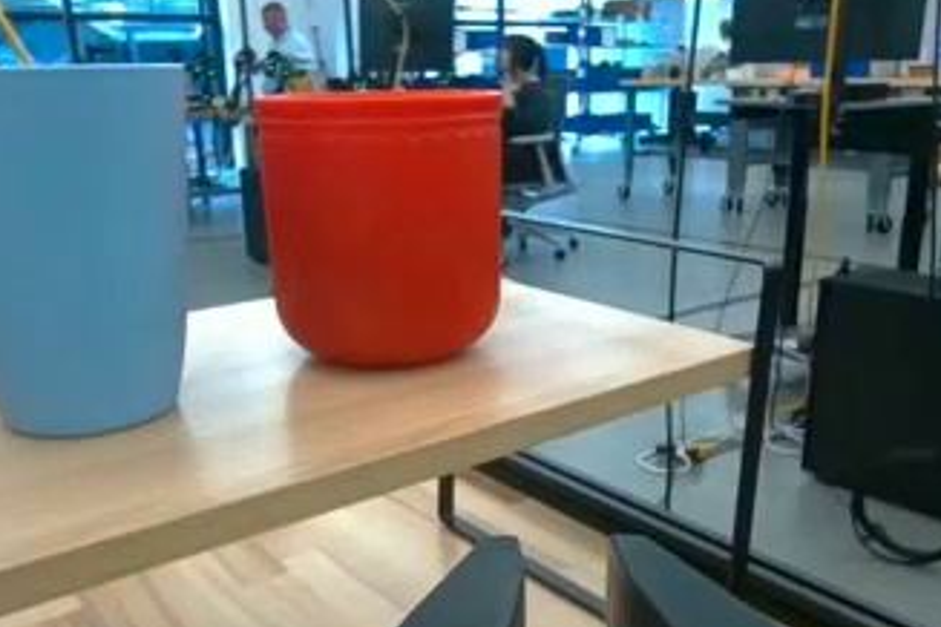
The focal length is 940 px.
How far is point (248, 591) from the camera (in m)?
0.458
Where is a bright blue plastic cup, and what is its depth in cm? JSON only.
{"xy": [38, 145], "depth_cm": 23.2}
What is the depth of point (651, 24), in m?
3.097
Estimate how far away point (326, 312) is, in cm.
31.9
